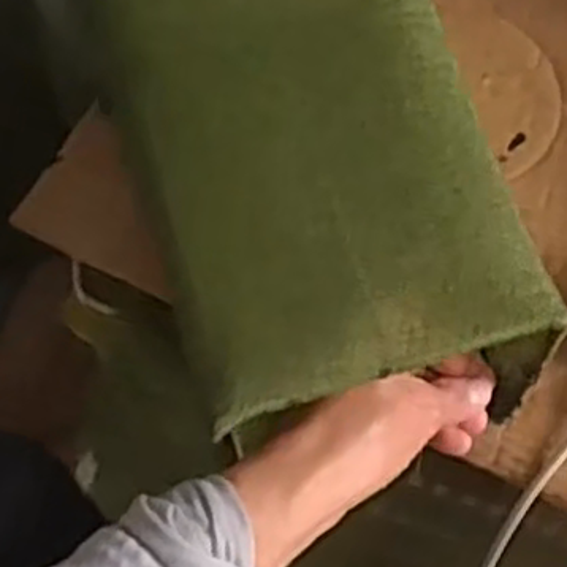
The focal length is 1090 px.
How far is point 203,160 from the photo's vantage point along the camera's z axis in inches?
16.88

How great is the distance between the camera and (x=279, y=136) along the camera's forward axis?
430 mm

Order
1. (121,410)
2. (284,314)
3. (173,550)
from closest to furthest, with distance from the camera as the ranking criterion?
(173,550) → (284,314) → (121,410)

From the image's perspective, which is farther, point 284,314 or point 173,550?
point 284,314

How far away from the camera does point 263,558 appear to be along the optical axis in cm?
36.3

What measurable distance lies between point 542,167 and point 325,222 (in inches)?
8.47

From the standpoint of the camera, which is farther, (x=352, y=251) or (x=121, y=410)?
(x=121, y=410)

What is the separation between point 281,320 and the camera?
0.40m

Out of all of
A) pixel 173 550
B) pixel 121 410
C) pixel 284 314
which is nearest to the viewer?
pixel 173 550

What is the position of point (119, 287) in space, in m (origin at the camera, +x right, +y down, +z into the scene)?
(-0.086, 0.003, 0.586)

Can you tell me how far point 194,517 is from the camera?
35.6 centimetres

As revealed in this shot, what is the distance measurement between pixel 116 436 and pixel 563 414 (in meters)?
0.24

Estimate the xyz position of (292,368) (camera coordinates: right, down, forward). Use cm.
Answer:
(0.3, 3.0, 38.9)

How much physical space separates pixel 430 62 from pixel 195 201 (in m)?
0.11

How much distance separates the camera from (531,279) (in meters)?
0.40

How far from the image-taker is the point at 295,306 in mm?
398

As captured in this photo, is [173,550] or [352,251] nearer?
[173,550]

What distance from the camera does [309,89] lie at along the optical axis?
0.44 m

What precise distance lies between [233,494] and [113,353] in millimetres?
245

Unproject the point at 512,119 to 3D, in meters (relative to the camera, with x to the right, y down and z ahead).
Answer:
(0.126, -0.090, 0.599)

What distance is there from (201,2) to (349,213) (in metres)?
0.11

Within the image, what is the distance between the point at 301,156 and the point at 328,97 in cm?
2.8

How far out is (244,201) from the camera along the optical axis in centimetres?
41.8
